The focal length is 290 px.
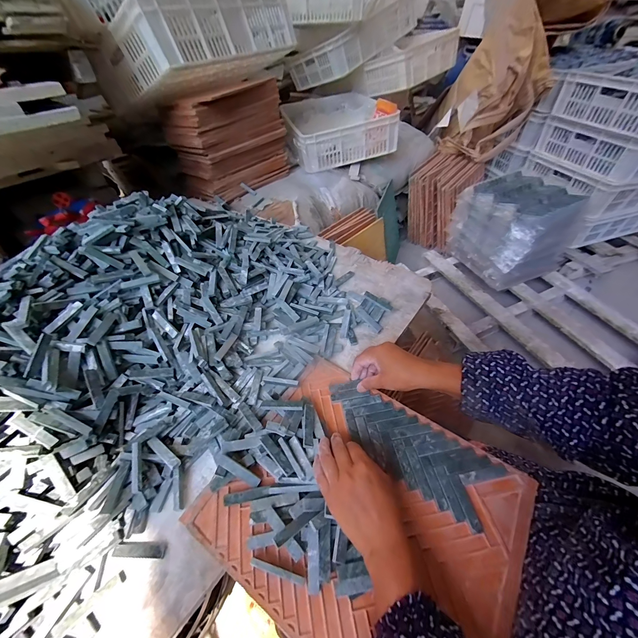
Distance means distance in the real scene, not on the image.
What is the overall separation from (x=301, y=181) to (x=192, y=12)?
1.733 ft

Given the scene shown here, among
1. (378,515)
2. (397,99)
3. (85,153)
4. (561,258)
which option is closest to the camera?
(378,515)

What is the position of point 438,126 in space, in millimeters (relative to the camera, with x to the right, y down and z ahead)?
(639, -1026, 1535)

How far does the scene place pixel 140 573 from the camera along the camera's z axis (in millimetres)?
334

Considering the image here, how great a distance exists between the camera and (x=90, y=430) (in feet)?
1.312

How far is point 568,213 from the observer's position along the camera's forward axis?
95.7 centimetres

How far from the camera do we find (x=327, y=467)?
1.166ft

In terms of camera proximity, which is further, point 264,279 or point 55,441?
point 264,279

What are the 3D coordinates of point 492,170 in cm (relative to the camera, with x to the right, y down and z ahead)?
(95.5, -81.9, 158.3)

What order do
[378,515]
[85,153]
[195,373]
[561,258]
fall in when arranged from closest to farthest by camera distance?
[378,515] → [195,373] → [85,153] → [561,258]

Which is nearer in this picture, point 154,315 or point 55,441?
point 55,441

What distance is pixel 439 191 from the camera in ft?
4.227

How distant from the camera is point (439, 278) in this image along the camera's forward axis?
1.255 m

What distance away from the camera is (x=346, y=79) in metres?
1.377

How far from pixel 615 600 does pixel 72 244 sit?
0.810 metres

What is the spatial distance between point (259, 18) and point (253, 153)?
0.350 m

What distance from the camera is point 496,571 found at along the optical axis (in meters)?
0.328

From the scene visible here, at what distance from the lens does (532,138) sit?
1400mm

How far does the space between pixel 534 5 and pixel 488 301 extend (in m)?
1.209

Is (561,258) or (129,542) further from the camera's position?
(561,258)

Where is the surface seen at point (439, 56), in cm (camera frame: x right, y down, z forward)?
(62.8, -136.2, 149.3)

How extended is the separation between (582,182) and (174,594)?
1.714 metres

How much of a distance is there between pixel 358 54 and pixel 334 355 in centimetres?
153.6
